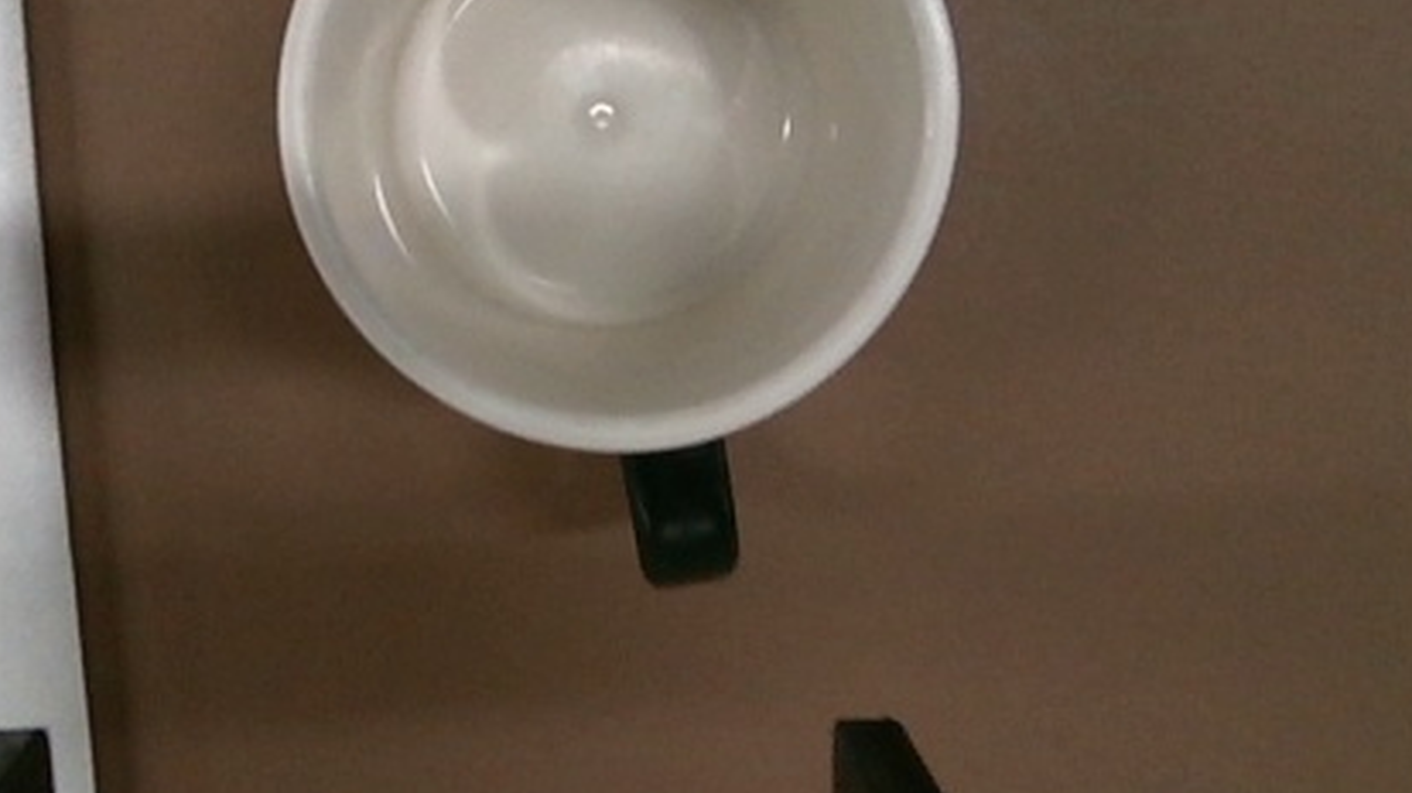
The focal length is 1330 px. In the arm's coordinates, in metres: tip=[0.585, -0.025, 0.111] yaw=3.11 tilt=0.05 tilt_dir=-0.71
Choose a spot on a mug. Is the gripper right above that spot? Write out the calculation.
Mug: at (620, 76)
Going straight down, the gripper lands at: (501, 494)
Offset right in the image ≈ 0.025 m
Offset up in the image ≈ 0.088 m
Image right, in the arm's axes = (cos(yaw), sin(yaw)) = (cos(3.11), sin(3.11)) = (-1.000, 0.032)
Image up, in the arm's axes = (-sin(yaw), cos(yaw)) = (-0.032, -1.000)
Move = offset right × image right + offset up × image up = 0.025 × (-1.000, 0.032) + 0.088 × (-0.032, -1.000) = (-0.028, -0.087) m
Goal = tip + move = (0.585, -0.025) + (-0.028, -0.087) = (0.557, -0.112) m
Length of the move = √((-0.028)² + (-0.087)²) = 0.091 m
Lined up (within 0.02 m)? 0.091 ≥ 0.02, so no
